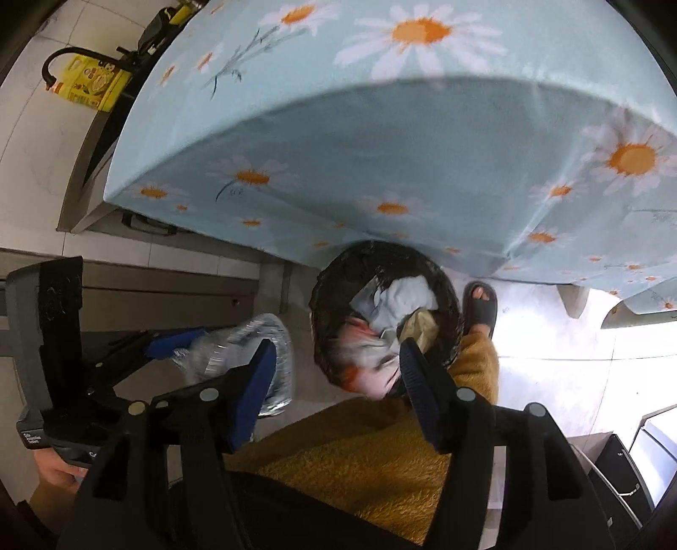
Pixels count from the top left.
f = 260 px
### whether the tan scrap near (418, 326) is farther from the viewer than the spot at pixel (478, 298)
no

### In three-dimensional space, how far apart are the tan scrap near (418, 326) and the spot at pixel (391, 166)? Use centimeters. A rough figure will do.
Roughly 34 cm.

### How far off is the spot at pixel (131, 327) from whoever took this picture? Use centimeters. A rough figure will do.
61 cm.

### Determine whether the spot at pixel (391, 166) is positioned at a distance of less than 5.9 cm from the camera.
no

